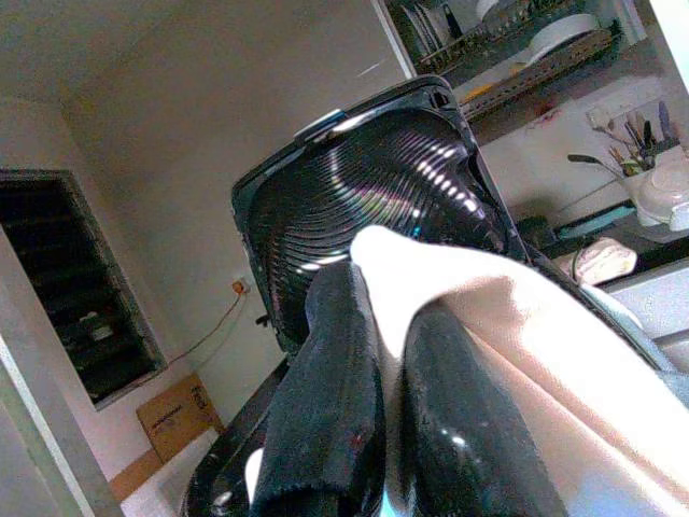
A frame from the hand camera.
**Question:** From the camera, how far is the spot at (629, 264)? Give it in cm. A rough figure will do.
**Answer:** 109

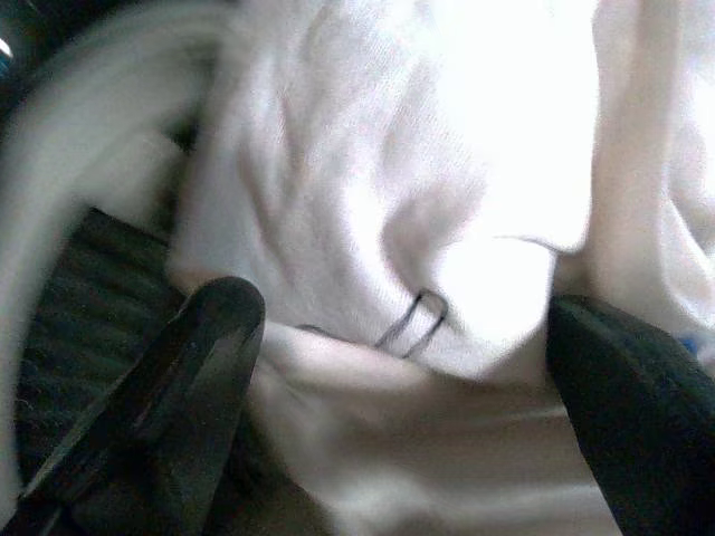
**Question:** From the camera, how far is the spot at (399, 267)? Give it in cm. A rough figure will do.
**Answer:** 9

